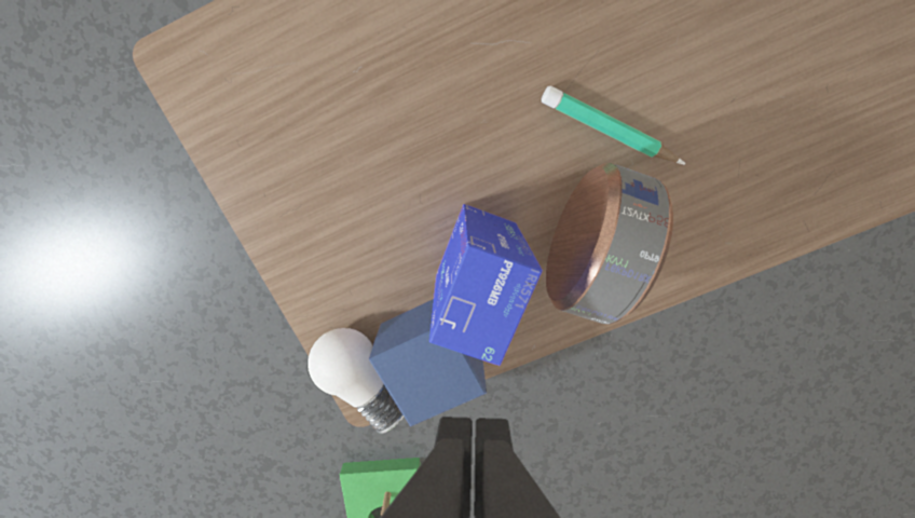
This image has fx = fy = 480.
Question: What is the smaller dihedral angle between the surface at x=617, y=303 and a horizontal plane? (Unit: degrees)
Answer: 29°.

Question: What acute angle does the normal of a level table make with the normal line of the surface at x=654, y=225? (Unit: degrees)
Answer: 32°.

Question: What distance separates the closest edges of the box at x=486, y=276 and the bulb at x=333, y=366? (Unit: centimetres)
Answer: 5.9 centimetres.

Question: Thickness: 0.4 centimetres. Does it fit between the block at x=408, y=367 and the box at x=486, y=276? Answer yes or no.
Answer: Yes.

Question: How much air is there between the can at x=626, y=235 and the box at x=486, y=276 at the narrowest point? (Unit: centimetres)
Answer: 2.5 centimetres.

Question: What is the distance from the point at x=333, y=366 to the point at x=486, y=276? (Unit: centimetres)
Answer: 13.0 centimetres.

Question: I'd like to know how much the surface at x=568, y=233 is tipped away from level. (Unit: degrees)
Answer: 90°.

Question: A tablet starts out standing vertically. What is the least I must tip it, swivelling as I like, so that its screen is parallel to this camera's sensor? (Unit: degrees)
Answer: 73°.

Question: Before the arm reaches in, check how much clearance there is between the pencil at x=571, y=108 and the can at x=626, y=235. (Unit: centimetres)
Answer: 2.3 centimetres.

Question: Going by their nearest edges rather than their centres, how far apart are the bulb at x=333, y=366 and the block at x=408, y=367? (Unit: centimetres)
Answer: 0.7 centimetres.

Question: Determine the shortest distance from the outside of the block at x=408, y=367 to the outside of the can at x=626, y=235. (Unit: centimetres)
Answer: 5.8 centimetres.

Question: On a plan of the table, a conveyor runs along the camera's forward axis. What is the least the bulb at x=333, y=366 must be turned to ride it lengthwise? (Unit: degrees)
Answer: 33°.

